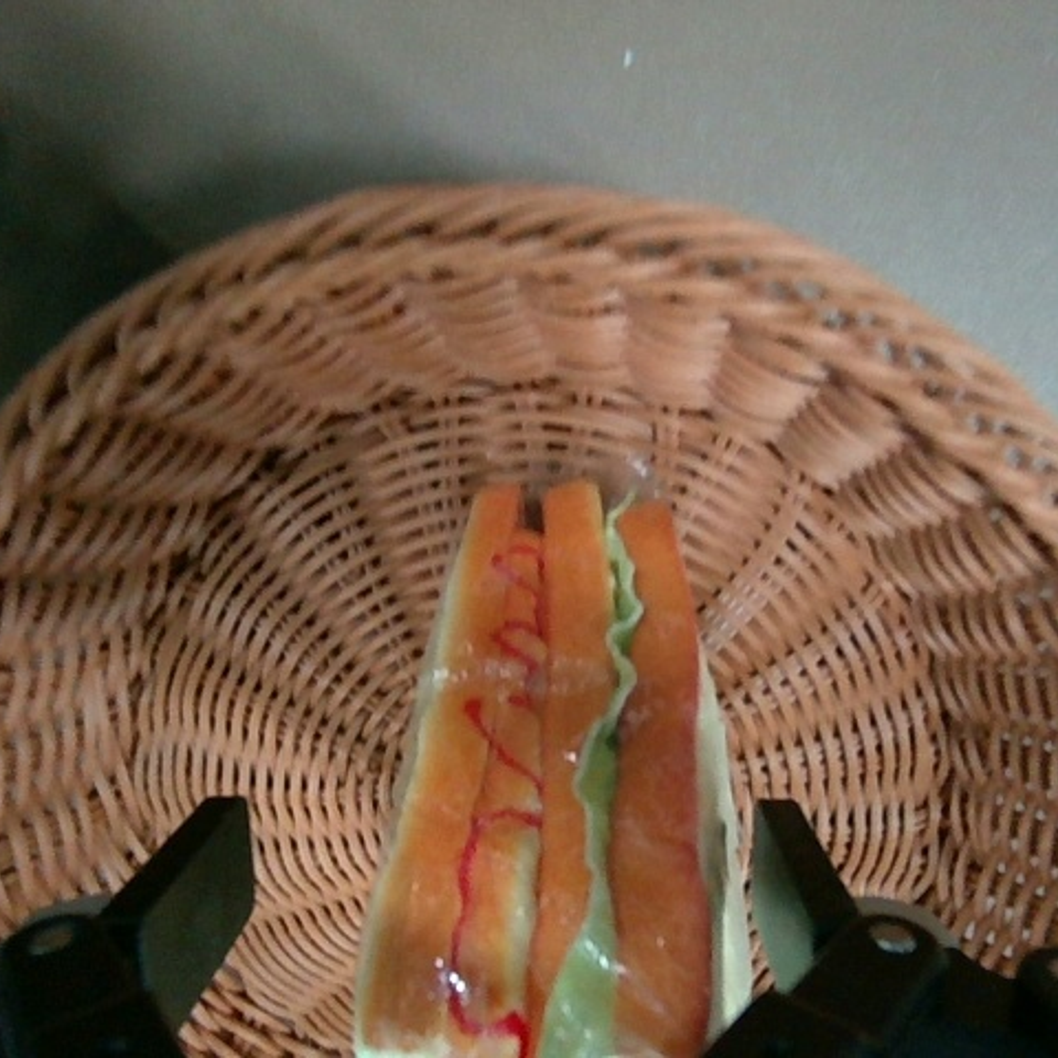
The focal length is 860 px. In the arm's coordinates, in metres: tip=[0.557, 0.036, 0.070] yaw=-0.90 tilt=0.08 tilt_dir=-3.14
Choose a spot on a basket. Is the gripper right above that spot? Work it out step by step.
Basket: at (166, 600)
Going straight down, the gripper lands at: (509, 814)
Error right in the image ≈ -0.097 m
Error up in the image ≈ 0.023 m
Image right, in the arm's axes = (cos(yaw), sin(yaw)) = (cos(-0.90), sin(-0.90)) = (0.622, -0.783)
Image up, in the arm's axes = (-sin(yaw), cos(yaw)) = (0.783, 0.622)
Move = error right * image right + error up * image up = -0.097 * (0.622, -0.783) + 0.023 * (0.783, 0.622) = (-0.042, 0.090) m
New position = tip + move = (0.557, 0.036) + (-0.042, 0.090) = (0.515, 0.126) m
Distance to move = sqrt((-0.042)^2 + 0.090^2) = 0.099 m
Lined up (within 0.02 m)? 0.099 >= 0.02, so no
